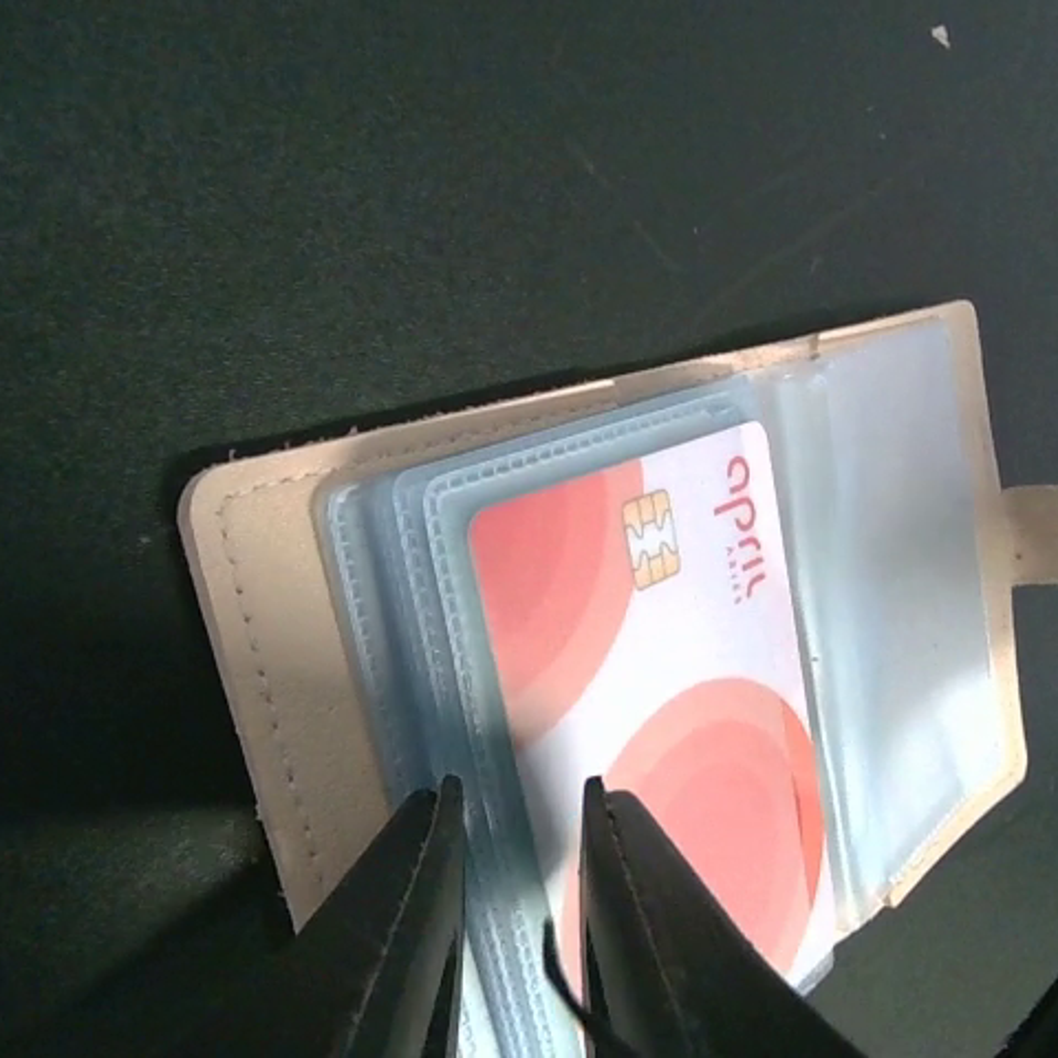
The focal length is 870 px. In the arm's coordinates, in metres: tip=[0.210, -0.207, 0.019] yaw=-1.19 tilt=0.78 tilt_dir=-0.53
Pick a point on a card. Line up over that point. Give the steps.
Card: pixel (631, 578)
Going straight down, the gripper lands at: (508, 828)
Error right in the picture ≈ 0.018 m
Error up in the picture ≈ 0.028 m
Picture right, in the arm's axes = (cos(yaw), sin(yaw)) = (cos(-1.19), sin(-1.19)) = (0.372, -0.928)
Picture up, in the arm's axes = (-sin(yaw), cos(yaw)) = (0.928, 0.372)
Move = error right * picture right + error up * picture up = 0.018 * (0.372, -0.928) + 0.028 * (0.928, 0.372) = (0.033, -0.006) m
New position = tip + move = (0.210, -0.207) + (0.033, -0.006) = (0.243, -0.213) m
Distance to move = sqrt(0.033^2 + (-0.006)^2) = 0.034 m
Lined up to begin with (within 0.02 m)? 0.034 >= 0.02, so no
